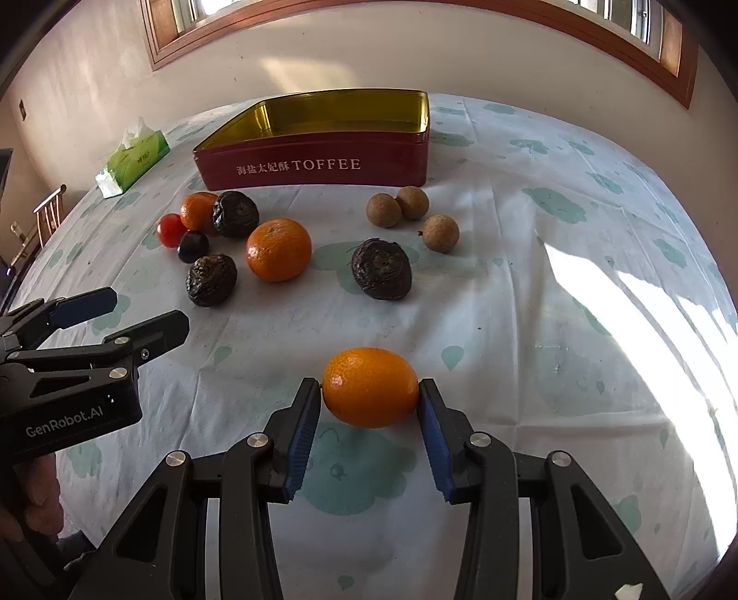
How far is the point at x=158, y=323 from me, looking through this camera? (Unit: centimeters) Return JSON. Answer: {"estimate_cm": 11.0}
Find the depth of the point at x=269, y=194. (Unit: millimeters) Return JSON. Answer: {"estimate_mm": 234}
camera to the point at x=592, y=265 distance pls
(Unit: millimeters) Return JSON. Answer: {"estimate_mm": 171}
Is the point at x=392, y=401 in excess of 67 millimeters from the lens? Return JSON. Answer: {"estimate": true}
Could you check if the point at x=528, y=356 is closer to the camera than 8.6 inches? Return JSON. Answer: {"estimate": true}
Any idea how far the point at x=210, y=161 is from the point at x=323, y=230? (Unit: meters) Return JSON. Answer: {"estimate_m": 0.153}
